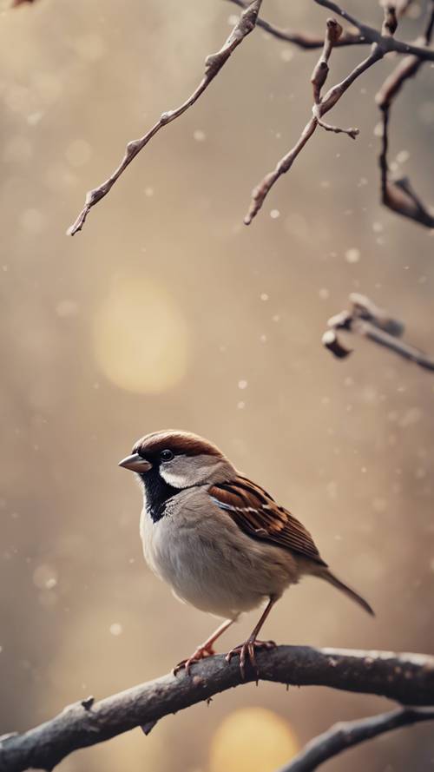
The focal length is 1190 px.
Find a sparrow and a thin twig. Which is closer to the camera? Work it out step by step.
Sparrow: pixel (220, 536), depth ≈ 59.9 cm
Thin twig: pixel (313, 125), depth ≈ 48.3 cm
Compare the depths: 48.3 < 59.9
Answer: thin twig
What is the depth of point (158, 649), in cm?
77.5
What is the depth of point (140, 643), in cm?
78.5
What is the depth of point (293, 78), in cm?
81.7
